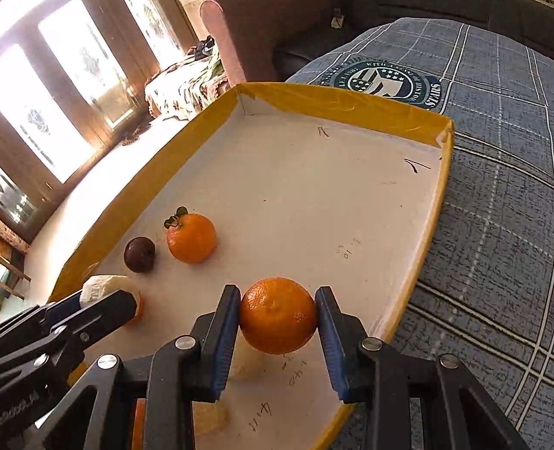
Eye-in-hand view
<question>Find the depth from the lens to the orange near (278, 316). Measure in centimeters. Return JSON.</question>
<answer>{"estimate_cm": 10}</answer>
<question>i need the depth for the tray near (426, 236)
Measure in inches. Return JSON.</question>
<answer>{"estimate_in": 5}</answer>
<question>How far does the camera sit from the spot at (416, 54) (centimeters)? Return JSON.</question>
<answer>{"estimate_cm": 31}</answer>
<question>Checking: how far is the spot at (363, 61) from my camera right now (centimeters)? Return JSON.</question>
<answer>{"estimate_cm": 31}</answer>
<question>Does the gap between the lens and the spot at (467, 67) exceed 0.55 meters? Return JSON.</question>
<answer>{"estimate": false}</answer>
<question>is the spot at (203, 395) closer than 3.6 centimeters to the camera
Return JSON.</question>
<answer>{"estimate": false}</answer>
